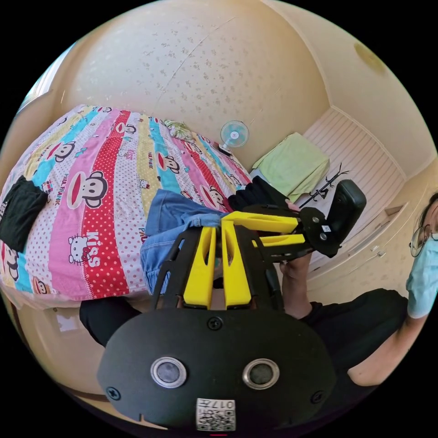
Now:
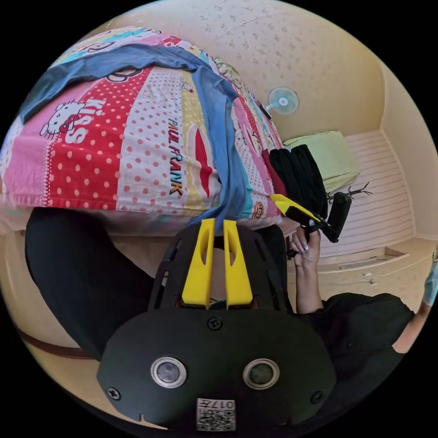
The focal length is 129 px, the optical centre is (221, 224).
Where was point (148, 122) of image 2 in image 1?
[128, 238]
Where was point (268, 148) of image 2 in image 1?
[229, 192]
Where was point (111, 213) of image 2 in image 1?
[127, 294]
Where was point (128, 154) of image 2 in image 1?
[125, 264]
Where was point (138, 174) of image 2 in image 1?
[134, 274]
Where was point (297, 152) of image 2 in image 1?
[250, 188]
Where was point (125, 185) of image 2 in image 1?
[130, 280]
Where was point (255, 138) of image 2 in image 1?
[213, 192]
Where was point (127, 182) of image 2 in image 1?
[130, 279]
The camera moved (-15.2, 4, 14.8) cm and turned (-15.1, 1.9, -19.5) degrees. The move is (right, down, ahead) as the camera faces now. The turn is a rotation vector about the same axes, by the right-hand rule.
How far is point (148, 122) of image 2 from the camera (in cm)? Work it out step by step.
Match in image 1: (128, 238)
Lens distortion: too large to triangulate
Depth ≈ 16.3 cm
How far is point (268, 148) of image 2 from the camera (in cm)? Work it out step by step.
Match in image 1: (229, 192)
Lens distortion: too large to triangulate
Depth ≈ 73.9 cm
